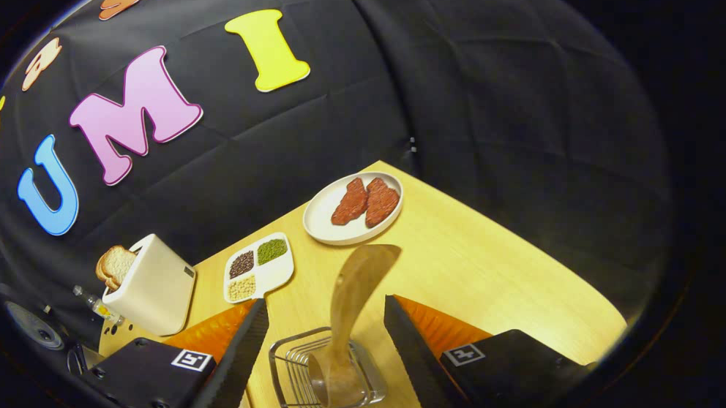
Need the closer of pixel [432, 126] and pixel [382, 318] to the camera. Format: JSON
Answer: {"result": "pixel [382, 318]"}
whats closer to the camera pixel [353, 229] or pixel [391, 117]
Format: JSON
Answer: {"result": "pixel [353, 229]"}
how far away is pixel [470, 270] from the camera in this shot
I need it in centimeters. Format: JSON
Answer: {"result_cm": 26.6}
Verify: pixel [308, 171] has smaller depth from the camera than pixel [241, 137]. Format: JSON
Answer: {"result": false}
Could you tell me how far apart pixel [382, 318] and pixel [470, 270] really are? I need it in centimeters. Format: JSON
Answer: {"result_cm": 12.6}
